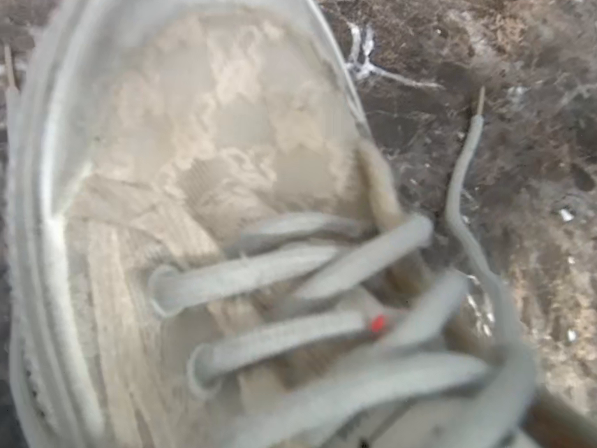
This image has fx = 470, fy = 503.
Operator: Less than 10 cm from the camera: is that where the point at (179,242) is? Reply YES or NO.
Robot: YES
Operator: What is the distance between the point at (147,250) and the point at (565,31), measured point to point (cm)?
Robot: around 34 cm
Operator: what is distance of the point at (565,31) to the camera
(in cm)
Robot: around 34 cm
